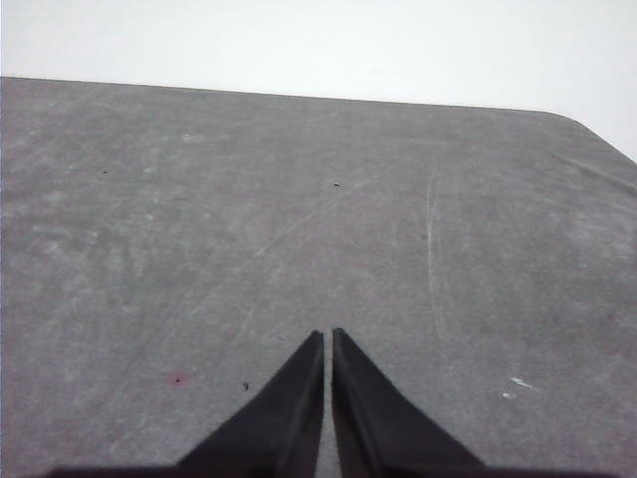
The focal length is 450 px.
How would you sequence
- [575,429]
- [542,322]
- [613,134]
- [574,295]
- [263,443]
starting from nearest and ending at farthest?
[263,443], [575,429], [542,322], [574,295], [613,134]

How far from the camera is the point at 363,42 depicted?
2.145 ft

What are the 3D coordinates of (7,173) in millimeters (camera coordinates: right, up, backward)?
(-297, 60, -420)

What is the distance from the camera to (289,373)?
9.7 cm

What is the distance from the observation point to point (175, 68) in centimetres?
66.6

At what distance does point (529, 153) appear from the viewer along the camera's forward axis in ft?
1.829

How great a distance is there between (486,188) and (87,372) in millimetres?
391

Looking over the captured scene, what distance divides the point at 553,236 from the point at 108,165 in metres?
0.425

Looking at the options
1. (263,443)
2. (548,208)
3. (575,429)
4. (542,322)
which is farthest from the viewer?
(548,208)

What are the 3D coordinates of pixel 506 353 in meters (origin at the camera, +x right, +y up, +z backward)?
(0.111, -0.071, -0.279)

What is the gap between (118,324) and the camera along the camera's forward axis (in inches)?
10.86

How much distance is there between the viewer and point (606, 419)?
24.4 centimetres

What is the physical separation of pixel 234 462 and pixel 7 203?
1.335 feet

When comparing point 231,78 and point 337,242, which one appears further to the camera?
point 231,78

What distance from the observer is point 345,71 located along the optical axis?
674 millimetres

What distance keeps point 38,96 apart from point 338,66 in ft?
1.358

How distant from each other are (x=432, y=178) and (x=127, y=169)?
31.0 cm

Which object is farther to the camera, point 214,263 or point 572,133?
point 572,133

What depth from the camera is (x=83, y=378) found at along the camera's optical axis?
241 mm

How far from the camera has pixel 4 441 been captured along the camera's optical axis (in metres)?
0.209

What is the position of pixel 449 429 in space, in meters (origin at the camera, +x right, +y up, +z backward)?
(0.063, -0.098, -0.232)

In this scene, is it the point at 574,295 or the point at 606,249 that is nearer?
the point at 574,295

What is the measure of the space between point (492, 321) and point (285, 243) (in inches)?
6.44
